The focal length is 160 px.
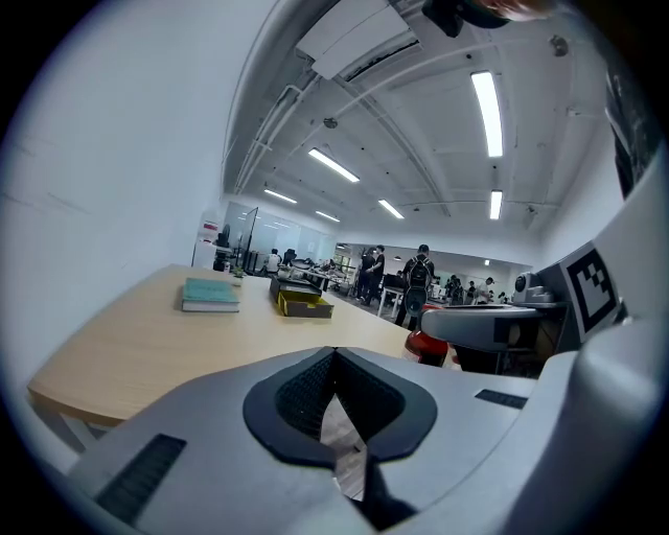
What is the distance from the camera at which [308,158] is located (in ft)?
12.677

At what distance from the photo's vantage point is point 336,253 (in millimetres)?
6075

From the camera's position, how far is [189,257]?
1.538 m

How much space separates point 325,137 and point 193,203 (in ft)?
10.379

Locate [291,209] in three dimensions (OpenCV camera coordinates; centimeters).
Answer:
(-164.7, -214.9, 559.3)

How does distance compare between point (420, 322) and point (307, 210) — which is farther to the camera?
point (307, 210)

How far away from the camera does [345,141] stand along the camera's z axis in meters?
2.993

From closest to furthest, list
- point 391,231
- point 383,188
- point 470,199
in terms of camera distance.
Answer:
point 470,199 → point 383,188 → point 391,231

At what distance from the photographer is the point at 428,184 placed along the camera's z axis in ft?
11.043

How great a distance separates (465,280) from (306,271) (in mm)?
5232

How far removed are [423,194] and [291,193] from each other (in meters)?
4.565

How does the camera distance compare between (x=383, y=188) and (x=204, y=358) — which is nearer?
(x=204, y=358)

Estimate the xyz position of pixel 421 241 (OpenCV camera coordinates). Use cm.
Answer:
(298.6, -85.9, 500.3)

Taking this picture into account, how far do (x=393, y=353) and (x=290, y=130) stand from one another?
427.5cm

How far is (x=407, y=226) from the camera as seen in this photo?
5.295m

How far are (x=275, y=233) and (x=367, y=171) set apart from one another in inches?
145.32

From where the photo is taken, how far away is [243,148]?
3.220 meters

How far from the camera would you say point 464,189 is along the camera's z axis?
3.110 metres

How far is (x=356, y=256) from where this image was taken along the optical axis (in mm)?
5888

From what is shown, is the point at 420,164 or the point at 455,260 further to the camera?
the point at 455,260

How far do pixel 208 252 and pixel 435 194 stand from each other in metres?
5.186

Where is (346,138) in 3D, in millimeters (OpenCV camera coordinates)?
(249, -2814, 2885)

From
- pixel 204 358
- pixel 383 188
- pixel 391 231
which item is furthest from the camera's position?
pixel 391 231
